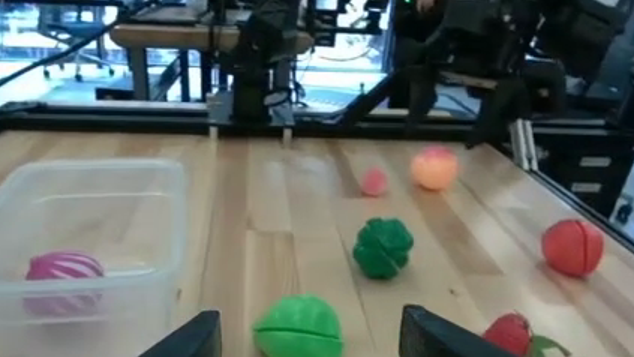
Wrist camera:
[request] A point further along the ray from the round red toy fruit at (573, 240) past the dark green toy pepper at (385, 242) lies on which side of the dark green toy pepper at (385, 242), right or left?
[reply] left
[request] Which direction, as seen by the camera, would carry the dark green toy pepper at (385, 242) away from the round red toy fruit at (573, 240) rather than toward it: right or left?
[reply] left
